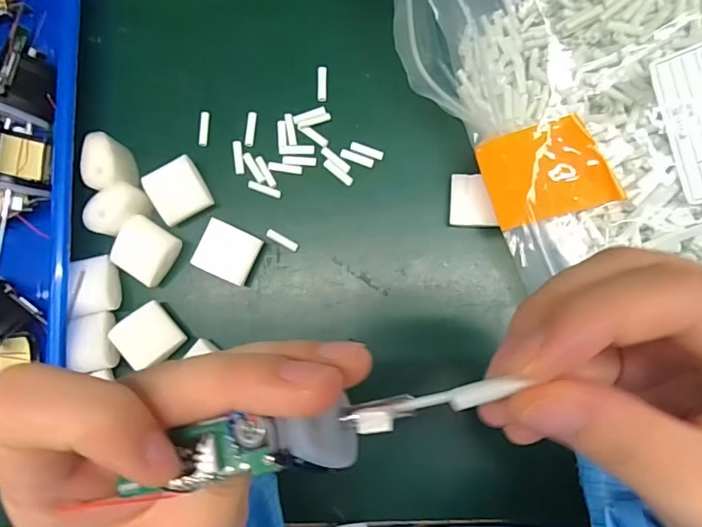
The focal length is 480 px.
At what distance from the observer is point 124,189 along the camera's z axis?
30.6cm

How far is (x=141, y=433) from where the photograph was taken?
0.10 m

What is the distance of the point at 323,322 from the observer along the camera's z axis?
31.9 centimetres

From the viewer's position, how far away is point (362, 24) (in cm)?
33.5

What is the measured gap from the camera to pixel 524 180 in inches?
11.16

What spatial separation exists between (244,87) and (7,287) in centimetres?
20.4

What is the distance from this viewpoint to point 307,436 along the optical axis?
0.10 meters

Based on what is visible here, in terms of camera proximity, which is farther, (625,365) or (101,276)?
(101,276)

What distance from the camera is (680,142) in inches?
10.11

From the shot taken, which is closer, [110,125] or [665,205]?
[665,205]

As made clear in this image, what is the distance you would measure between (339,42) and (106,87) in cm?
16.6

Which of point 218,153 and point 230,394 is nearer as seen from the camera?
point 230,394

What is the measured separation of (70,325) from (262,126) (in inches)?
7.01

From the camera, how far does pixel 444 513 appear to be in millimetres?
308

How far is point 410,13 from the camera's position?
29.1 cm

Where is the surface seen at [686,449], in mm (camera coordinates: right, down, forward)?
(78, 43, 113)

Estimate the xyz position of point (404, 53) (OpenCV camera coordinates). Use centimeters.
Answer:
(3.2, -12.4, 28.7)

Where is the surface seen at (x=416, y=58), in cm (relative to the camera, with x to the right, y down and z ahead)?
(4.0, -12.5, 29.5)

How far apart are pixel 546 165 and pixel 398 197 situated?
0.305 ft

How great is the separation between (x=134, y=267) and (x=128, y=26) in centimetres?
18.4

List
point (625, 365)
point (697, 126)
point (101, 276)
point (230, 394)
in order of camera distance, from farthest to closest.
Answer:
point (101, 276) → point (697, 126) → point (625, 365) → point (230, 394)

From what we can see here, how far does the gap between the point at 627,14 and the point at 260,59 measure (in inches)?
9.19

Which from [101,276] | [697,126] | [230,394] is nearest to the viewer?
[230,394]
